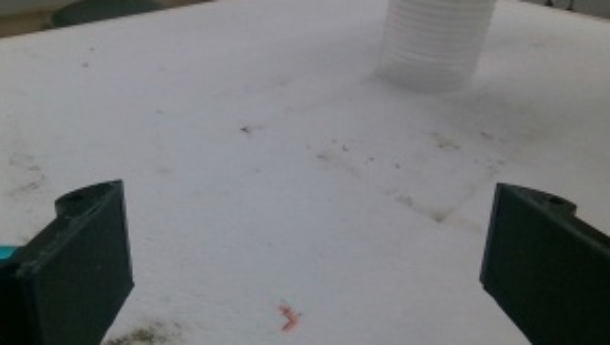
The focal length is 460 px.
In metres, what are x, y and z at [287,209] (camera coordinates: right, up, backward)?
(-0.009, -0.018, -0.216)

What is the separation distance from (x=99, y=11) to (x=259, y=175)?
3.219 feet

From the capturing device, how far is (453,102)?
1.131 feet

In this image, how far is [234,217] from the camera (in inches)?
8.11

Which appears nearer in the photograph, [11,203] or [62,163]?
[11,203]

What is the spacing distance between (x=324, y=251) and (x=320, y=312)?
0.113 ft

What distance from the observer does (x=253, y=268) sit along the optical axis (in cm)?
17.8

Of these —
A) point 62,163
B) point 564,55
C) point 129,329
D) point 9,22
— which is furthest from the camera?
point 9,22

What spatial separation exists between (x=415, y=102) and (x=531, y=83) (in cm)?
11.8

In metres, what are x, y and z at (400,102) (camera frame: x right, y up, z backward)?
(0.067, 0.050, -0.338)

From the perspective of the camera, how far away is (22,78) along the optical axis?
0.316 meters

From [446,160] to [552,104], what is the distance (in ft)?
0.468

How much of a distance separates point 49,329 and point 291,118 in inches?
9.69

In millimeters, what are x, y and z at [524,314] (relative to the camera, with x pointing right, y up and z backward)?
(42, -27, -89)

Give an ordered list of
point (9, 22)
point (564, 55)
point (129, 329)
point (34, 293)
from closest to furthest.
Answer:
1. point (34, 293)
2. point (129, 329)
3. point (564, 55)
4. point (9, 22)

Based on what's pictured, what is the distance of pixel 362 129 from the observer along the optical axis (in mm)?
302

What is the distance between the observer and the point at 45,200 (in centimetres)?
20.3

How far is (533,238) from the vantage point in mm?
87

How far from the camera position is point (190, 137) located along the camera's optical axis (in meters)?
0.273

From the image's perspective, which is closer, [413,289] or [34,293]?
[34,293]

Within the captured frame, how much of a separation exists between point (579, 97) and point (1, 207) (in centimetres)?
40.1

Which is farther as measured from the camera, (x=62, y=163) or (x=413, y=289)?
(x=62, y=163)

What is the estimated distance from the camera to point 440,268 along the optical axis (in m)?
0.189
